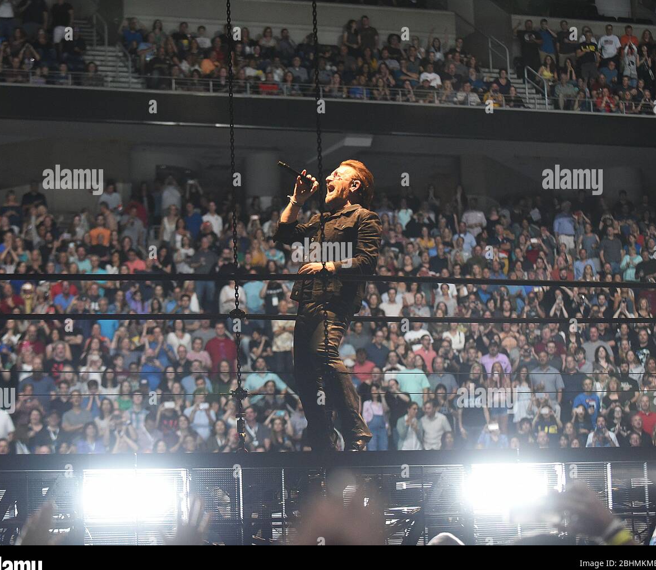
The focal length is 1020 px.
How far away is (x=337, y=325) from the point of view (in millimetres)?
4595

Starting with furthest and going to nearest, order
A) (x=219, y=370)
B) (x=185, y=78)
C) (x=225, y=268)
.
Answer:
1. (x=185, y=78)
2. (x=225, y=268)
3. (x=219, y=370)

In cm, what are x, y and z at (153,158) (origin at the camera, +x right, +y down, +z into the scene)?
(-224, -162, 1299)

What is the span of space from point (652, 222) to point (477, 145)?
2.54 meters

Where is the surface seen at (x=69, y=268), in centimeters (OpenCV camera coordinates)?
(-232, -15, 909)

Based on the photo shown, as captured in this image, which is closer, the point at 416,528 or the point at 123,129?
the point at 416,528

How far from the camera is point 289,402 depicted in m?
6.83

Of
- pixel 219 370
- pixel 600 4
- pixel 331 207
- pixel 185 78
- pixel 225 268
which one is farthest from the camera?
pixel 600 4

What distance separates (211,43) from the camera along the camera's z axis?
1199cm

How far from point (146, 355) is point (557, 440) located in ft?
10.4

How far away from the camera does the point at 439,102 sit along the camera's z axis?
12.2 m

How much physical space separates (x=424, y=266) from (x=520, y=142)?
3.72 metres

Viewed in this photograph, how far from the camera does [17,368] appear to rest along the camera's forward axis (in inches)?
304

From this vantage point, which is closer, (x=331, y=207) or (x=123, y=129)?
(x=331, y=207)

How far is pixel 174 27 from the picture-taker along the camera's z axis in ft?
42.8

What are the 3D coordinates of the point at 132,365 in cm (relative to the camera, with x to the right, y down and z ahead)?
(-150, 62, 779)

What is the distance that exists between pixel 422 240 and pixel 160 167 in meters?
4.08

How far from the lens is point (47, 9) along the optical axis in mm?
11564

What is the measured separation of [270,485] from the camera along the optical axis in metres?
3.79

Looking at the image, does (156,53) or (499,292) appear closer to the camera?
(499,292)

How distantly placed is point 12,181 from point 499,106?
6295mm

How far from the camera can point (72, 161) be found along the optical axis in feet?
42.8

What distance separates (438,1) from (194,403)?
971cm
